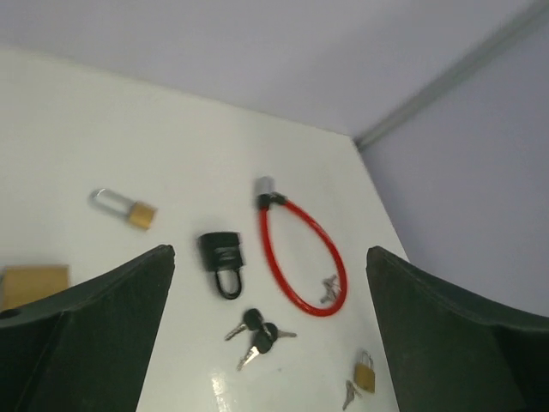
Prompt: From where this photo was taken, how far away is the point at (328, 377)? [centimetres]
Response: 48 cm

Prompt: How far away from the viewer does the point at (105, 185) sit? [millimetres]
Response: 406 mm

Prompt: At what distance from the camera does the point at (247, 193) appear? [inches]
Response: 22 in

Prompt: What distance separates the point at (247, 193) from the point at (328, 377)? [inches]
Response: 12 in

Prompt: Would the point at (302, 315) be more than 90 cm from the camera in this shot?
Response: no

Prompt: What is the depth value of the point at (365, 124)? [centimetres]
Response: 89 cm

